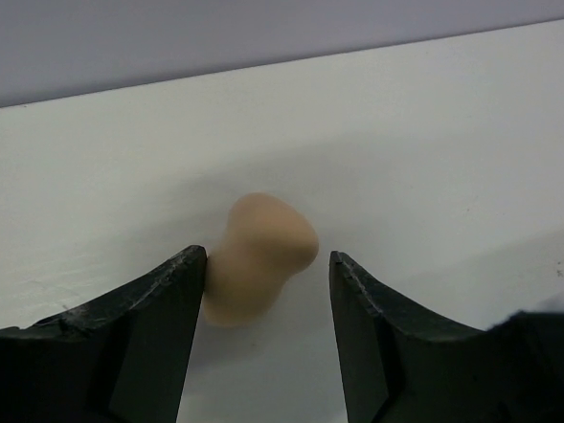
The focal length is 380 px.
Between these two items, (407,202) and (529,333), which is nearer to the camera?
(529,333)

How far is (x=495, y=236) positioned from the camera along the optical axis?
0.653ft

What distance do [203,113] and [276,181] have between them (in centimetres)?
4.7

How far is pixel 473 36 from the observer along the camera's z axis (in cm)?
22.0

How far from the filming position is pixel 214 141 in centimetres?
17.5

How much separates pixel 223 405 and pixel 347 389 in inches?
2.77

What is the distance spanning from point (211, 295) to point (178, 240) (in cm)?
2.9

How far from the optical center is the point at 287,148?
0.598ft

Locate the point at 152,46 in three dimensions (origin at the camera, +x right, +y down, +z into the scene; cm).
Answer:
(-5.5, -7.0, 16.0)

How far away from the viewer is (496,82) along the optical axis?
0.217 m

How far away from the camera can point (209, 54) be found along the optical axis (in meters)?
0.174

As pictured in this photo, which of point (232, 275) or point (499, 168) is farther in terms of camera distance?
point (499, 168)

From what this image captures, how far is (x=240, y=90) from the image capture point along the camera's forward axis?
0.182 meters

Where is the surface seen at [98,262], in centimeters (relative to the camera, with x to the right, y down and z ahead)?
(-7.7, 2.1, 15.6)

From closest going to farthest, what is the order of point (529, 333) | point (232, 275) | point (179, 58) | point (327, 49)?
point (529, 333)
point (232, 275)
point (179, 58)
point (327, 49)

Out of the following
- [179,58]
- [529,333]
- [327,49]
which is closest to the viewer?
[529,333]

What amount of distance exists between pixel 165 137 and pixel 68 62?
48 mm

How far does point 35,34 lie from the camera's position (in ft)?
0.463

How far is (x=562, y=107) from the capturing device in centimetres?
22.5

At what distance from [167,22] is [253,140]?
0.199 ft

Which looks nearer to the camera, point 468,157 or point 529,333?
point 529,333

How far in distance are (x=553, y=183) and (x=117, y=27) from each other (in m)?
0.237

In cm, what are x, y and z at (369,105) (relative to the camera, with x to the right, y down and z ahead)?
(4.5, -5.5, 19.6)
